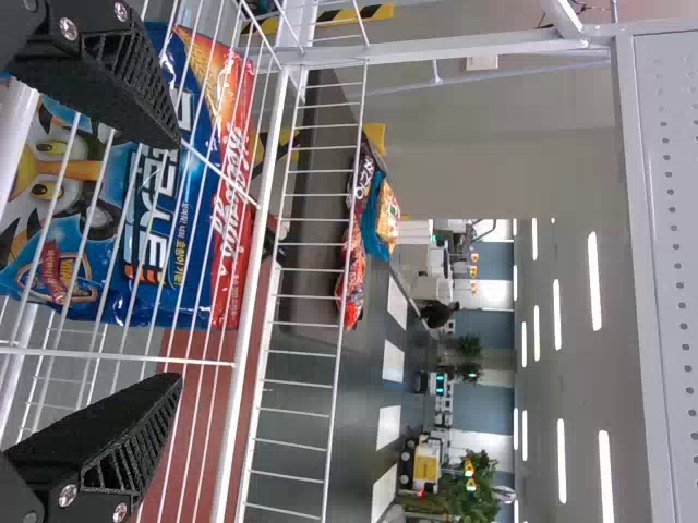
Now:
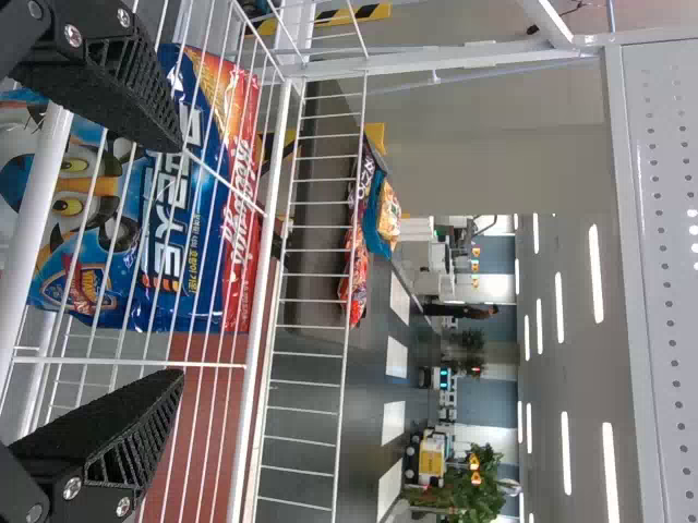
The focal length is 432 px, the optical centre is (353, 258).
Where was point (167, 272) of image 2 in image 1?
[152, 263]
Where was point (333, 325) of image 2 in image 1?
[327, 324]
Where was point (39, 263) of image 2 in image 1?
[15, 249]
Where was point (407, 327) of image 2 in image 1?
[404, 331]
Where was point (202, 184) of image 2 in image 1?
[191, 171]
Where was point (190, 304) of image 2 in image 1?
[175, 297]
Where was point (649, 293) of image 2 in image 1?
[661, 294]
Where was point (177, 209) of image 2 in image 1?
[162, 196]
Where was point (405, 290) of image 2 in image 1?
[402, 294]
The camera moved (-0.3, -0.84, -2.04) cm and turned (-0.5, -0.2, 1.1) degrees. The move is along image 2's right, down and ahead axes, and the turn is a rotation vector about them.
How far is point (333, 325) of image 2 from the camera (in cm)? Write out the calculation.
Match in image 1: (327, 324)
Lens distortion: small
With the camera's turn undone = (327, 324) rotated by (0.5, 0.2, -1.1) degrees = (330, 321)
Disparity in y = 321 - 325 = -4 px, too small to triangulate
Depth by eye ≈ 123.5 cm
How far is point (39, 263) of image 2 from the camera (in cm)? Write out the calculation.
Match in image 1: (15, 249)
Lens distortion: small
With the camera's turn undone = (15, 249) rotated by (0.5, 0.2, -1.1) degrees = (17, 252)
Disparity in x = 17 - 39 = -22 px
Pixels from centre = 17 - 353 = -336 px
Depth = (focal length × move right - pixels from centre × move ahead) / disparity = (432 × (-0.3) - (-336) × (-2.04)) / (-22) = (-129.6 - 685.44) / (-22) = -815.04 / (-22) = 37.0 cm
